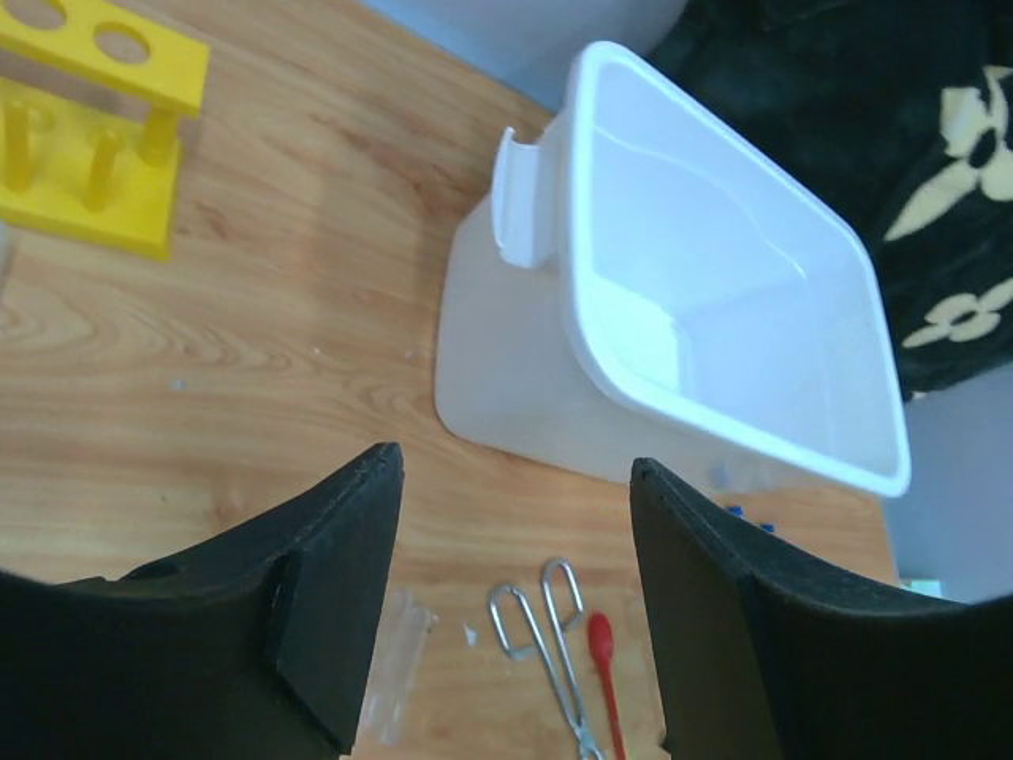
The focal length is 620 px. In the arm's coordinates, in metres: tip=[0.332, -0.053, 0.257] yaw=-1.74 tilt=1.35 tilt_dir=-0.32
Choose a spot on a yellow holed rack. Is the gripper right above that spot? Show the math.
Yellow holed rack: pixel (89, 173)
Going straight down, the gripper lands at: (253, 569)
Offset right in the picture ≈ -0.129 m
Offset up in the picture ≈ 0.188 m
Picture right, in the arm's axes = (cos(yaw), sin(yaw)) = (cos(-1.74), sin(-1.74)) = (-0.168, -0.986)
Picture up, in the arm's axes = (-sin(yaw), cos(yaw)) = (0.986, -0.168)
Move = offset right × picture right + offset up × picture up = -0.129 × (-0.168, -0.986) + 0.188 × (0.986, -0.168) = (0.207, 0.096) m
Target = tip + move = (0.332, -0.053) + (0.207, 0.096) = (0.539, 0.043) m
Length of the move = √(0.207² + 0.096²) = 0.228 m
Lined up (within 0.02 m)? 0.228 ≥ 0.02, so no
